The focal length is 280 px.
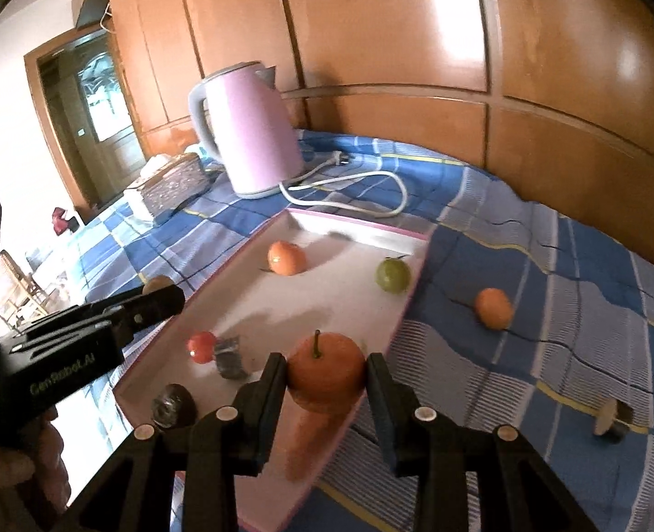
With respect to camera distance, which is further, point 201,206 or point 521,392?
point 201,206

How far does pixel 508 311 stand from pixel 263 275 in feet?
0.839

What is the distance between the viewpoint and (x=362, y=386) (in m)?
0.114

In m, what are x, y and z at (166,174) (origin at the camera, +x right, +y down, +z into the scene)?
(-0.332, -0.196, 0.497)

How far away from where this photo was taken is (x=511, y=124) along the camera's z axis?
0.331 m

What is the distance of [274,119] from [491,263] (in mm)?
390

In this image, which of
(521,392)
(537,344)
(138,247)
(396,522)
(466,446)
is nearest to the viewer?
(466,446)

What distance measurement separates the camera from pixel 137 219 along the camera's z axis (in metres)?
0.578

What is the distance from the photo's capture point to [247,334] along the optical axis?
9.93 inches

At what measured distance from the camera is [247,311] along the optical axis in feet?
0.901

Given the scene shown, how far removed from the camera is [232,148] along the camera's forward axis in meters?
0.438

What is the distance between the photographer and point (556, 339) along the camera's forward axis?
0.192 metres

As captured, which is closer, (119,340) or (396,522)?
(119,340)

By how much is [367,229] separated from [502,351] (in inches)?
7.64

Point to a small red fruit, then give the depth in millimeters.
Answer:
(202, 347), 220 millimeters

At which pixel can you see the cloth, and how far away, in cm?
[560,286], 23.7 cm

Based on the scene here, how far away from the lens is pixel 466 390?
0.185m

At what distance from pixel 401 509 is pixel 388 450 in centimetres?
11.4

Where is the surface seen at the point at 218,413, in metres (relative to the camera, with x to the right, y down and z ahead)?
(-0.033, 0.044, 0.073)

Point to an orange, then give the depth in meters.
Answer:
(327, 371), 0.109 meters
